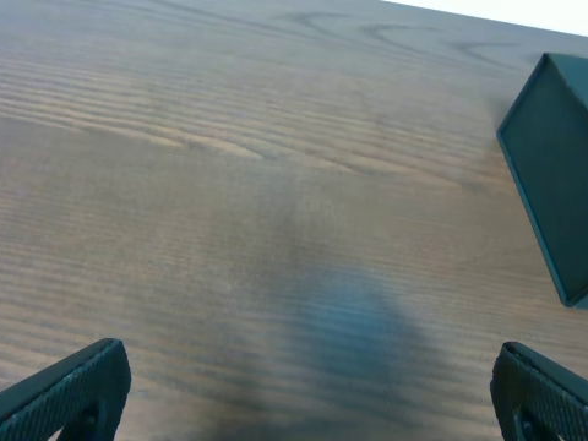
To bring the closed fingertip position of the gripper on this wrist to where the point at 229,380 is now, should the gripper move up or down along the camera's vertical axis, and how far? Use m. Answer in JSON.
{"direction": "down", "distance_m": 0.047}

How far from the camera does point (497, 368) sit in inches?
3.64

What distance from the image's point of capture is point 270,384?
20.2 centimetres

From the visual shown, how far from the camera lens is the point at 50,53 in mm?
363

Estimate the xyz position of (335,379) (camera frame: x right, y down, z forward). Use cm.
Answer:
(2.2, 8.3, 20.7)

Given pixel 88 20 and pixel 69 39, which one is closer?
pixel 69 39

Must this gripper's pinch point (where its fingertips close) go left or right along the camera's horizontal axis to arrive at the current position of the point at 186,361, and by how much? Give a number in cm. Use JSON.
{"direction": "left", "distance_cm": 5.7}

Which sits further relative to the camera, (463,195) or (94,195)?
(463,195)

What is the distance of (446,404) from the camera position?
20.4 centimetres

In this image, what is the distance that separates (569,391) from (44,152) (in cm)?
32.3

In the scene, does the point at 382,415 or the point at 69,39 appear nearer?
the point at 382,415

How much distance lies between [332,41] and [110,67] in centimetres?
23.0

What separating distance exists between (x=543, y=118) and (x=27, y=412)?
344 mm

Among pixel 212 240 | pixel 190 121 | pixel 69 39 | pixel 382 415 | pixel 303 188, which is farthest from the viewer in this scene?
pixel 69 39

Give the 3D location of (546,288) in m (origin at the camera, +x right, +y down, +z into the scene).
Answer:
(0.169, 0.045, 0.257)

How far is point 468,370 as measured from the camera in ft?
0.71

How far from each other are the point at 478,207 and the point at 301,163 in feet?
0.46

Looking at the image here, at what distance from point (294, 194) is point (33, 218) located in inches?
6.57

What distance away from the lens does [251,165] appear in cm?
30.1

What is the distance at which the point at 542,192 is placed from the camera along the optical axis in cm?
28.6

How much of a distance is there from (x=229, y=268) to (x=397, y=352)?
10.8 centimetres

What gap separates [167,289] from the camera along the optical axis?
0.23 meters

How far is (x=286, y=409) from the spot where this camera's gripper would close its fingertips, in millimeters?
116

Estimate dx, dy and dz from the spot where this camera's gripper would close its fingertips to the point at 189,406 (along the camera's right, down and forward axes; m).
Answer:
(-0.053, 0.055, 0.097)

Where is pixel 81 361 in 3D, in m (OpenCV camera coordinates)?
(-0.042, 0.028, 0.080)

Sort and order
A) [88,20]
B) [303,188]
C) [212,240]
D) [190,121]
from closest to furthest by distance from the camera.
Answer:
[212,240]
[303,188]
[190,121]
[88,20]

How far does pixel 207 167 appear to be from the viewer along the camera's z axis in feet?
0.97
